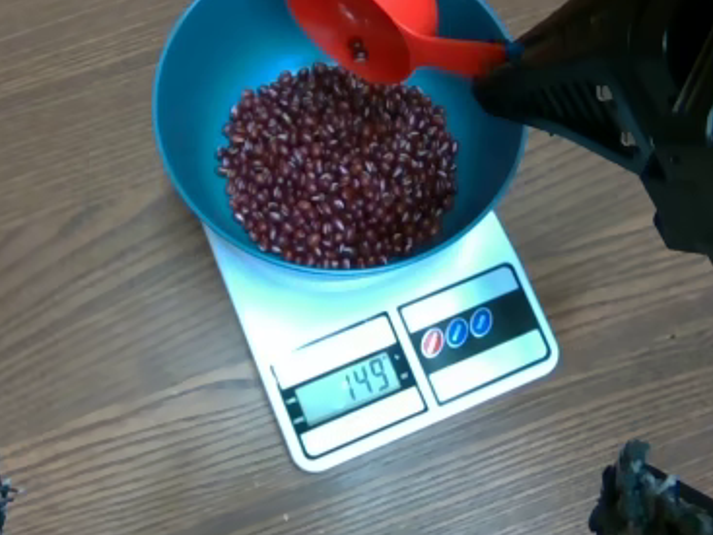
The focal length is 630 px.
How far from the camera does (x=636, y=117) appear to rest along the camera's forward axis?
18.2cm

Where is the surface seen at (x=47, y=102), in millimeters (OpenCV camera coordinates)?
(-195, -104, 383)

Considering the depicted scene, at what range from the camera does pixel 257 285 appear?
1.097ft

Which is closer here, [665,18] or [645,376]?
[665,18]

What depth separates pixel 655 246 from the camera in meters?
0.38

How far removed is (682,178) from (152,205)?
11.39 inches

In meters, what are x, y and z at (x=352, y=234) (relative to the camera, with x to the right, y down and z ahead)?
(-0.003, -0.016, 0.308)

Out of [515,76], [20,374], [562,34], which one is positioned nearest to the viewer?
[562,34]

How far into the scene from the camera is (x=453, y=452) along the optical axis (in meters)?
0.34

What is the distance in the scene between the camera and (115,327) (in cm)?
34.5

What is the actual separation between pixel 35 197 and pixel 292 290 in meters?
0.17

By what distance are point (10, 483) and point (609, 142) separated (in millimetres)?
323

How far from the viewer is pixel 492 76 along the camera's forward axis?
0.745 feet

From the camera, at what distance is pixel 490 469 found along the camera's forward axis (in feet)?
1.11

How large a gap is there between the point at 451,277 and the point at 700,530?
0.881ft

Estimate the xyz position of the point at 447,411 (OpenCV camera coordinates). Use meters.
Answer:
(0.047, 0.075, 0.332)

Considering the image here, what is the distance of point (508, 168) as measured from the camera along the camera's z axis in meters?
0.28

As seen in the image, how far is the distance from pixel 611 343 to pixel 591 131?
183 mm

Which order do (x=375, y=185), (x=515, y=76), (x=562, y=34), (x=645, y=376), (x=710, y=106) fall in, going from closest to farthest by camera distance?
1. (x=710, y=106)
2. (x=562, y=34)
3. (x=515, y=76)
4. (x=375, y=185)
5. (x=645, y=376)

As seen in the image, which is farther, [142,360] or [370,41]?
[142,360]

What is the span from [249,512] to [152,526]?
50 millimetres

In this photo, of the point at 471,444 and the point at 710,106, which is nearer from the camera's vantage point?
the point at 710,106

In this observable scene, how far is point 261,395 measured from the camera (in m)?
0.34
